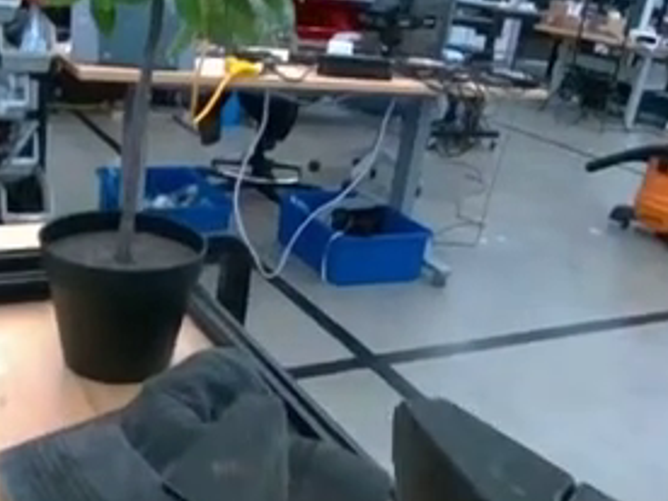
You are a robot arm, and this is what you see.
Question: What's the spatial distance between point (468, 165) and point (185, 303) in cm?
Answer: Approx. 424 centimeters.

Question: Between point (291, 151) and point (185, 303), which is further from where the shot was taken?
Answer: Point (291, 151).

Question: What's the z-distance of point (359, 424) from the camera in cm?
Answer: Approx. 214 centimeters.

Question: What's the depth of point (468, 165) in this frame in cm?
Answer: Approx. 468 centimeters.

Question: Point (511, 124) — depth in cm?
Answer: Approx. 548 centimeters.

